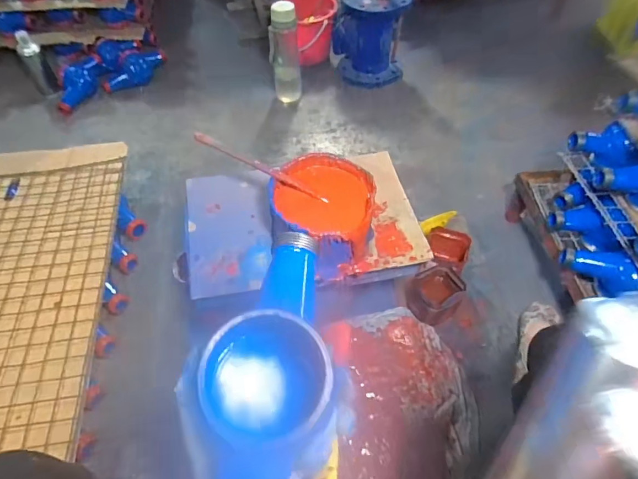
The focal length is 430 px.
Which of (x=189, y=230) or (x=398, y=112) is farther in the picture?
(x=398, y=112)

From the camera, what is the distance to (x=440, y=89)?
1.476m

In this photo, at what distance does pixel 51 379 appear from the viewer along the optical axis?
27.90 inches

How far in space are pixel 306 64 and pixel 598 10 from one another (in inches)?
36.36

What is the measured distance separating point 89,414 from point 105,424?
0.035 meters

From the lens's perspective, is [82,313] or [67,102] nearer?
[82,313]

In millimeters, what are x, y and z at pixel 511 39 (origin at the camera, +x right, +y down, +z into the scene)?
(624, -647, 1420)

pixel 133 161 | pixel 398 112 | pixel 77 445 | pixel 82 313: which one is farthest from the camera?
pixel 398 112

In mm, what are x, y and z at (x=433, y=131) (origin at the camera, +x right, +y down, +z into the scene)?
(322, -306, 1235)

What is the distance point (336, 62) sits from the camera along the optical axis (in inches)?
55.00

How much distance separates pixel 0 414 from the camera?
26.47 inches

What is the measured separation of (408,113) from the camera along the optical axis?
50.33 inches

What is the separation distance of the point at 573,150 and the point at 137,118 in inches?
44.59

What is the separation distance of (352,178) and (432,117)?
2.220 ft

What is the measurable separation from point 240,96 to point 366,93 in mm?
390

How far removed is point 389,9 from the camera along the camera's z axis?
3.909 feet

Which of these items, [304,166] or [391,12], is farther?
[391,12]

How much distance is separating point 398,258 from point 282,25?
2.646 ft

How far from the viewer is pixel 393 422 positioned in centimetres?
74.5

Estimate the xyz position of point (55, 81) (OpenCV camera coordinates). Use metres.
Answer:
(-0.801, -0.481, 1.303)

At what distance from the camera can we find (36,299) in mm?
797

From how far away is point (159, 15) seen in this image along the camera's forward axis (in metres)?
1.560

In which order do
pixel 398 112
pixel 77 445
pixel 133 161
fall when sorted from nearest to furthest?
pixel 77 445 → pixel 133 161 → pixel 398 112
